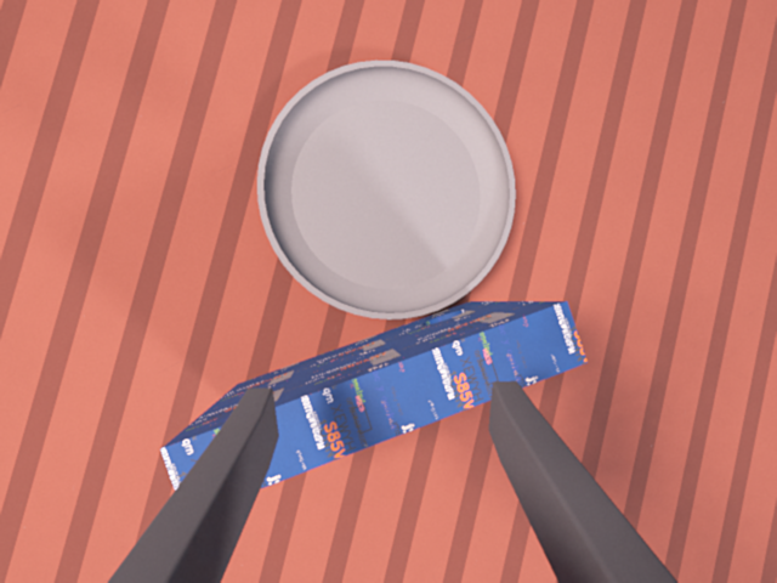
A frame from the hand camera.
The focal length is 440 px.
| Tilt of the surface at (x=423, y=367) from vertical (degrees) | 90 |
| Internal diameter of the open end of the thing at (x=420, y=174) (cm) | 20.6 |
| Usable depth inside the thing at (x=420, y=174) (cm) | 1.7 |
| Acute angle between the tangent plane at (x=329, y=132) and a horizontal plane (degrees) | 0 |
